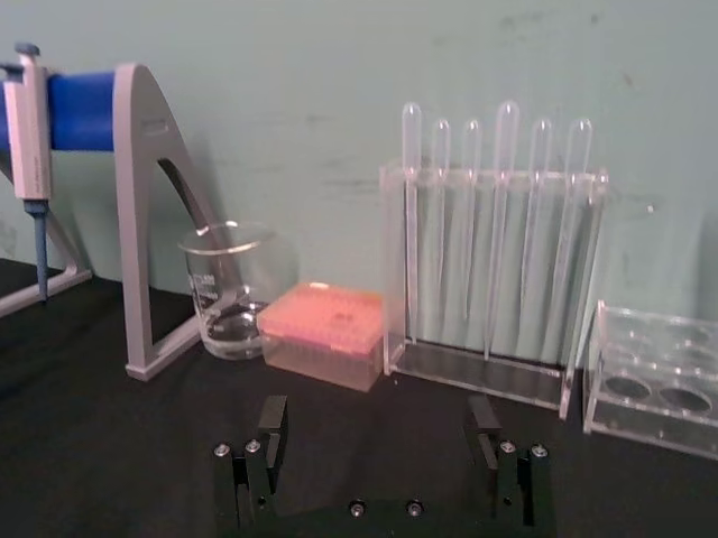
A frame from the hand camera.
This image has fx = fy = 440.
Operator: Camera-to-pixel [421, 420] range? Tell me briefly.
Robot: The distance from the camera to pixel [421, 420] is 13.6 inches.
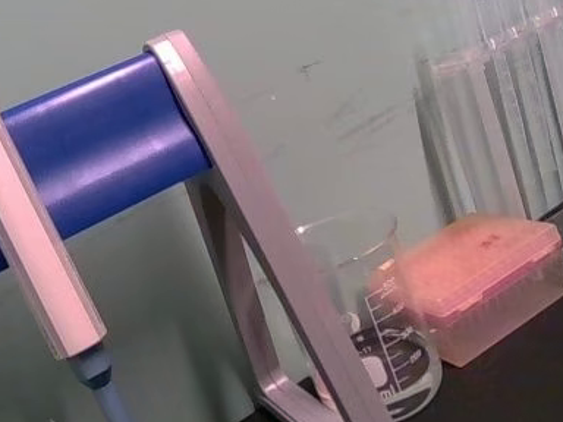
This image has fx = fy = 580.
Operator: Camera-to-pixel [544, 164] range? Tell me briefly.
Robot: The distance from the camera to pixel [544, 164] is 20.4 inches.
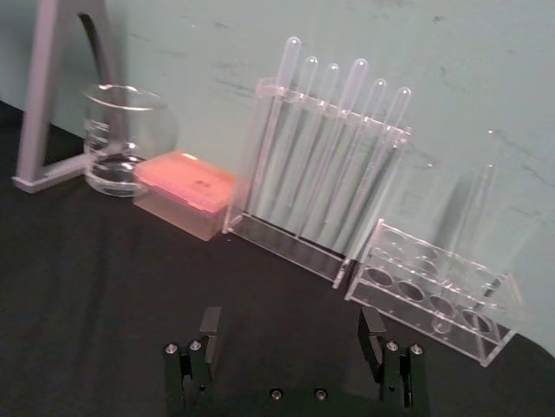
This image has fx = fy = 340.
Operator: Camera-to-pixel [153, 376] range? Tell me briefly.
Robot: The distance from the camera to pixel [153, 376] is 9.7 inches.
